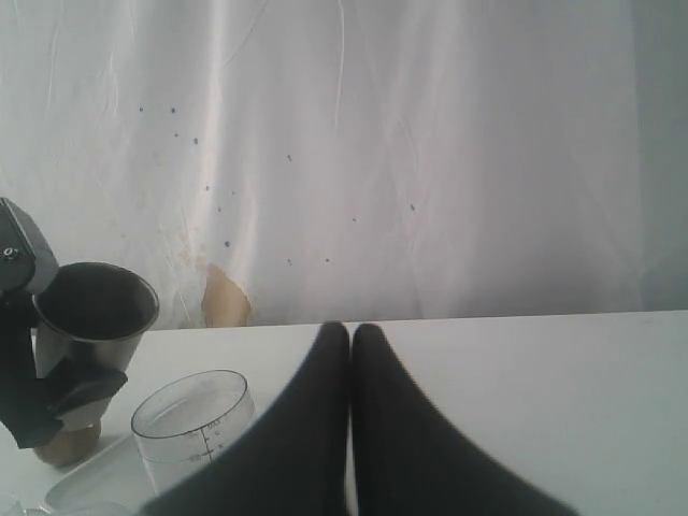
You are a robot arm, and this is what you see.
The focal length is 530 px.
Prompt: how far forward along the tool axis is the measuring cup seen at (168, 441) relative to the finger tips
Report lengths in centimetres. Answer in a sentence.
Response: Moving straight along its axis, the tool tip reaches the level of the measuring cup seen at (168, 441) after 23.3 cm.

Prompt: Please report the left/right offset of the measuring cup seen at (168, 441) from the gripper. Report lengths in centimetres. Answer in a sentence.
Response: Laterally, the measuring cup seen at (168, 441) lies away from the gripper tips by 13.4 cm left.

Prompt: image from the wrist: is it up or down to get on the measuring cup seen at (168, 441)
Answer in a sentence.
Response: To aim directly at the measuring cup seen at (168, 441), the end effector must shift, in its own camera frame, down.

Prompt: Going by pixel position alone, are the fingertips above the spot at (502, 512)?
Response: Yes.

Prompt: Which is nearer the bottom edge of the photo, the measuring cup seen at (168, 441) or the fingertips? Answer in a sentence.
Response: The measuring cup seen at (168, 441) is closer to the bottom edge than the fingertips.

